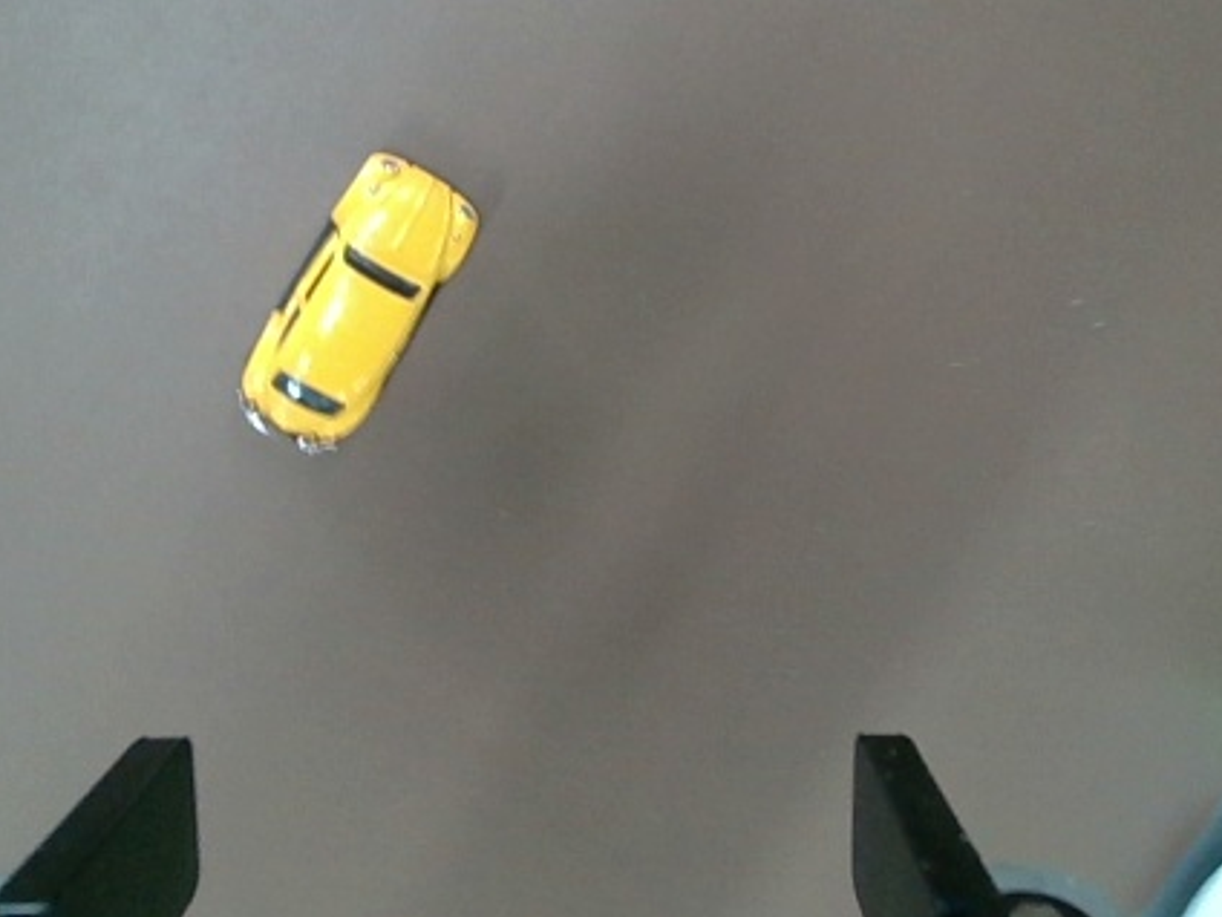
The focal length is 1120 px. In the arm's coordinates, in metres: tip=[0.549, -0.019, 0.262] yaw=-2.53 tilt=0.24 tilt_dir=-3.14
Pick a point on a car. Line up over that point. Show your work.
Car: at (393, 246)
Where the gripper would land: (425, 341)
Error right in the picture ≈ -0.011 m
Error up in the picture ≈ 0.040 m
Picture right, in the arm's axes = (cos(yaw), sin(yaw)) = (cos(-2.53), sin(-2.53)) = (-0.819, -0.574)
Picture up, in the arm's axes = (-sin(yaw), cos(yaw)) = (0.574, -0.819)
Move = error right * picture right + error up * picture up = -0.011 * (-0.819, -0.574) + 0.040 * (0.574, -0.819) = (0.032, -0.026) m
New position = tip + move = (0.549, -0.019) + (0.032, -0.026) = (0.581, -0.045) m
Length of the move = sqrt(0.032^2 + (-0.026)^2) = 0.041 m
Lined up to begin with (within 0.02 m)? 0.041 >= 0.02, so no
